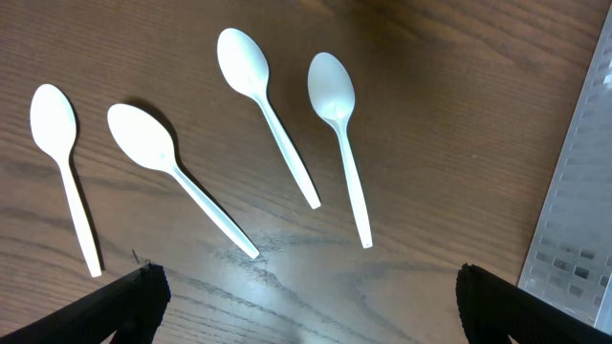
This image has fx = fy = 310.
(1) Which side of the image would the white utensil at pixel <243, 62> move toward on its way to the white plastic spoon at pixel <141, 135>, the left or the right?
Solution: left
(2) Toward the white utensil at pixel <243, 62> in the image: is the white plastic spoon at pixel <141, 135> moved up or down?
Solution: up
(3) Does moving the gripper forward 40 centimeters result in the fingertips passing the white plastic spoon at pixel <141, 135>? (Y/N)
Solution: Y.
